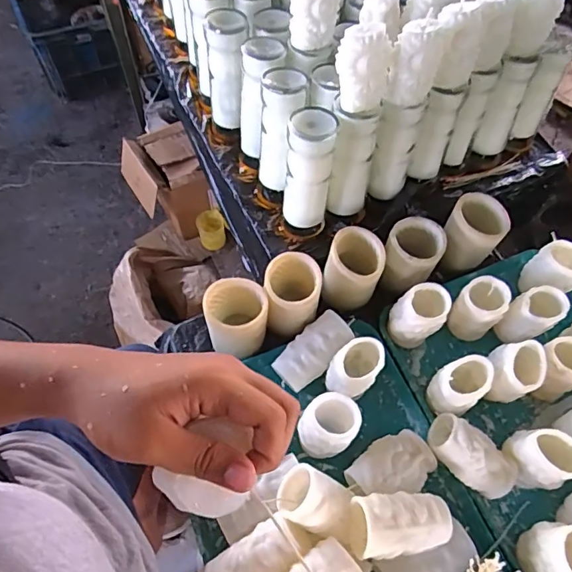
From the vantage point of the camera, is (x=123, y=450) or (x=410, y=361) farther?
(x=410, y=361)

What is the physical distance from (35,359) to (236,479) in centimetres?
14.6

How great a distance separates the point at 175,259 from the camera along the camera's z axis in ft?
4.230

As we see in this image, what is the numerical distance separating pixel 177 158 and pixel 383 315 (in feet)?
2.386

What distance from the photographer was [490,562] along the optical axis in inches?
19.99

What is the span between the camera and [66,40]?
167.0 cm

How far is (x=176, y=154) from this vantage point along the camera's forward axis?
122.8 cm

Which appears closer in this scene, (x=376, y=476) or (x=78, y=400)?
(x=78, y=400)

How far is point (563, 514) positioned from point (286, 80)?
0.683 m

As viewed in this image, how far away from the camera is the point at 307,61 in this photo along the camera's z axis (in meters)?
0.722

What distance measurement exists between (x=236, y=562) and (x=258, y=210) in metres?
0.512

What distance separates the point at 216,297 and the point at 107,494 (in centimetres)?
27.8

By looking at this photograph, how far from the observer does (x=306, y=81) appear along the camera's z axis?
0.687m

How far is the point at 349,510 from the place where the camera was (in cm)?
56.5

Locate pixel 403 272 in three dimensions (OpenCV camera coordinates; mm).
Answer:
(177, -21, 733)

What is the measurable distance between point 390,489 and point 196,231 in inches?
34.05

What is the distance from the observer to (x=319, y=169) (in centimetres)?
67.3

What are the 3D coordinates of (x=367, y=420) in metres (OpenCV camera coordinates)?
(0.118, 0.196, 0.706)

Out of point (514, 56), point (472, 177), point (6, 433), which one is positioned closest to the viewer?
point (6, 433)

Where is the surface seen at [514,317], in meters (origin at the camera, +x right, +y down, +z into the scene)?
(0.336, 0.046, 0.714)

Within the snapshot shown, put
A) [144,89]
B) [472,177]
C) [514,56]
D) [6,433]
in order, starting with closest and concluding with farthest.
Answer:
[6,433]
[514,56]
[472,177]
[144,89]

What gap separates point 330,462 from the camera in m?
0.657
